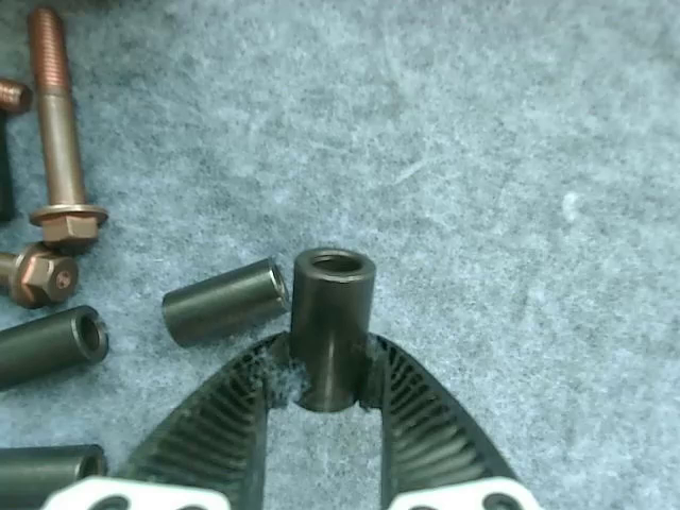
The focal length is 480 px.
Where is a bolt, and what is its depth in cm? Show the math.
Pixel: (38, 276)
Endpoints: (39, 243), (39, 307)
Size in the image = 307 - 243 = 64 px
Physical size ~ 1.9 cm
Depth = focal length * physical size / size in the image = 480 * 1.9 / 64 = 14.2 cm
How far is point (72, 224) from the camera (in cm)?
13.8
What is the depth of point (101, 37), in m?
0.155
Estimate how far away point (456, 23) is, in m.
0.158
